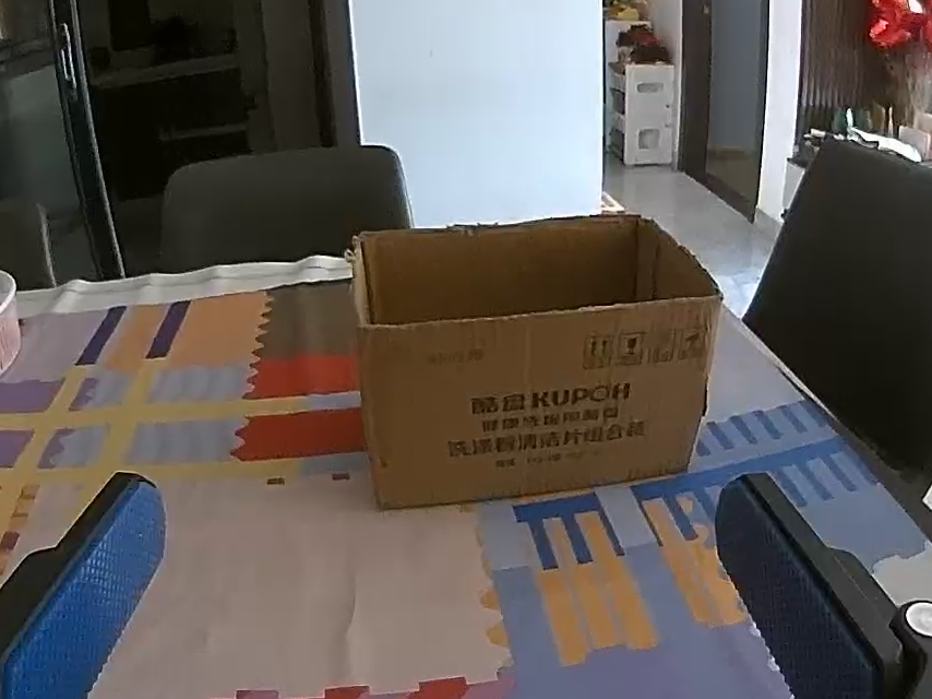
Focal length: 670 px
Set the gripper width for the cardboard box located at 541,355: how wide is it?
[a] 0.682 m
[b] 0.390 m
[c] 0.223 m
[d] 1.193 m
[c] 0.223 m
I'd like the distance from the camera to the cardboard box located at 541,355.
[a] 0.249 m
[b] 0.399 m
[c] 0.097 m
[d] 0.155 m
[b] 0.399 m
